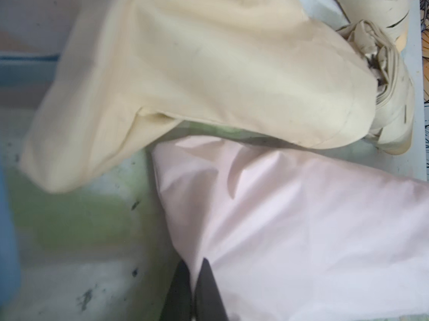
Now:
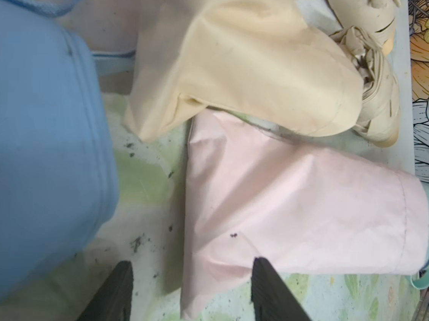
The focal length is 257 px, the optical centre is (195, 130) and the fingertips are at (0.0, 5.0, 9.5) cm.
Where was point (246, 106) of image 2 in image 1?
[231, 119]
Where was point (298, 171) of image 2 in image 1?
[303, 194]
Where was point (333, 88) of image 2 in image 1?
[340, 93]
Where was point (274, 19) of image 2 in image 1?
[264, 10]
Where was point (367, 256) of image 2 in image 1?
[392, 298]
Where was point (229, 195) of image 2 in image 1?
[212, 230]
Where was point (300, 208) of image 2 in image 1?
[307, 240]
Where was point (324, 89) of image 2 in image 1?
[330, 95]
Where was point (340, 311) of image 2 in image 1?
out of view
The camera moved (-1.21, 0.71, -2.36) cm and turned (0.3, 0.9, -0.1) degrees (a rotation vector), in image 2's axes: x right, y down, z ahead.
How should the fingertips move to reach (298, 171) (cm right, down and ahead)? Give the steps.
In image 1: (303, 194)
Lens distortion: small
Corrected for the turn = (303, 194) rotated by (-0.3, -0.9, 0.1) degrees = (298, 195)
Parallax in y = 195 - 171 = 24 px
Pixels from centre = 195 - 130 = 65 px
Depth = (focal length * move down - pixels from centre * move ahead) / parallax = (257 * 0.71 - 65 * (-2.36)) / 24 = (182.47 - (-153.4)) / 24 = 335.87 / 24 = 14.0 cm
Right of the camera = (x - centre x) * depth / focal length = (298 - 195) * 14.0 / 257 = 5.6 cm
Down from the camera = (y - centre y) * depth / focal length = (171 - 130) * 14.0 / 257 = 2.2 cm
Offset = (right, down, depth) - fingertips = (5.6, 2.2, 14.0) - (0.0, 5.0, 9.5) = (5.6, -2.8, 4.5) cm
Between the fingers? no
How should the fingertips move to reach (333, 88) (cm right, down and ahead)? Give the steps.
In image 1: (340, 93)
Lens distortion: small, but non-square pixels can throw off triangulation
Depth by eye ~ 11.0 cm
Right of the camera = (x - centre x) * depth / focal length = (333 - 195) * 11.0 / 257 = 5.9 cm
Down from the camera = (y - centre y) * depth / focal length = (88 - 130) * 11.0 / 257 = -1.8 cm
Offset = (right, down, depth) - fingertips = (5.9, -1.8, 11.0) - (0.0, 5.0, 9.5) = (5.9, -6.8, 1.5) cm
Between the fingers? no
